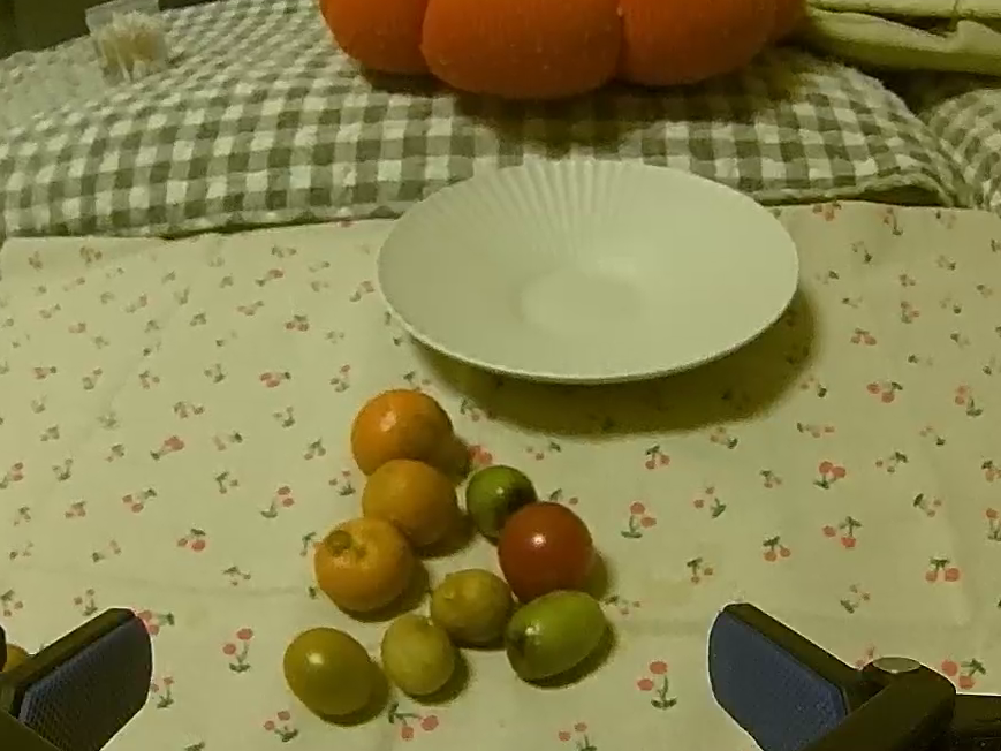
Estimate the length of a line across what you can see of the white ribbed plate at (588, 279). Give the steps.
True span: about 20.7 cm
Edge pixels: (377, 272), (799, 272)
Span in the image = 799 - 377 = 422 px
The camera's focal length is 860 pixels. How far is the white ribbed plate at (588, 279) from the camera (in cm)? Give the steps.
Depth = focal length * true span / span in the image = 860 * 20.7 / 422 = 42.2 cm
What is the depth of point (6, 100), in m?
0.843
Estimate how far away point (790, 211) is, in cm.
47.1
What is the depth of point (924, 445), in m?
0.330
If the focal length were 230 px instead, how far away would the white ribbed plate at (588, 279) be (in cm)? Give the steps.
Depth = focal length * true span / span in the image = 230 * 20.7 / 422 = 11.3 cm
